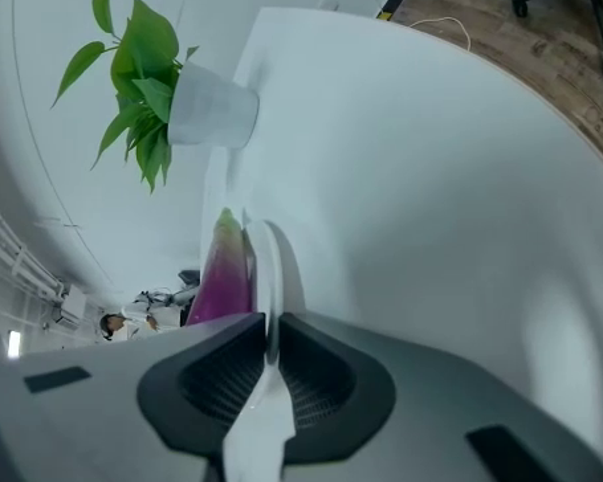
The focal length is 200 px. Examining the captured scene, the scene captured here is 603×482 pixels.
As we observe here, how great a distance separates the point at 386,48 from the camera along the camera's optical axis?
6.7 cm

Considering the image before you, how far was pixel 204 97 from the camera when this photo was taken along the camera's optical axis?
0.161 metres

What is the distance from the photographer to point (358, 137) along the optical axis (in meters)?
0.087

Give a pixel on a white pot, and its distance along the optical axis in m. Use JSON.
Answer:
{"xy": [211, 109], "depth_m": 0.171}

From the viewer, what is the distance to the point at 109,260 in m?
2.130

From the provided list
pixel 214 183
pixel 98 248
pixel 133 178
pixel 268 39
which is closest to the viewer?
pixel 268 39

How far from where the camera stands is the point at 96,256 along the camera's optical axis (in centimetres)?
196.8

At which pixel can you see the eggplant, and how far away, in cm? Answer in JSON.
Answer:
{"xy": [224, 276], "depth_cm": 14.4}

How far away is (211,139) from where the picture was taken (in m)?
0.202

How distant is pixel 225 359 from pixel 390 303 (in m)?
0.071

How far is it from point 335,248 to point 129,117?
23.7 cm

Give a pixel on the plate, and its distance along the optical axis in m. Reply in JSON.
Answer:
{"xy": [276, 262], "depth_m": 0.142}

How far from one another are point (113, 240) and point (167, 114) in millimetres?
2652

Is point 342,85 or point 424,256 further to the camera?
point 342,85

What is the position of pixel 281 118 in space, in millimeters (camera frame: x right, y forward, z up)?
(-15, 155, 107)

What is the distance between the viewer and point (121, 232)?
1707mm

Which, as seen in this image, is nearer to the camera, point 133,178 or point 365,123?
point 365,123

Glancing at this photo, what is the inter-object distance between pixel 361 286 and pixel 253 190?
0.157 m

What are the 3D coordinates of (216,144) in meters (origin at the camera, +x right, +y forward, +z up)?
(-0.105, 0.218, 0.120)

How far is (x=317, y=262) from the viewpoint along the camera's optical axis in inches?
4.38
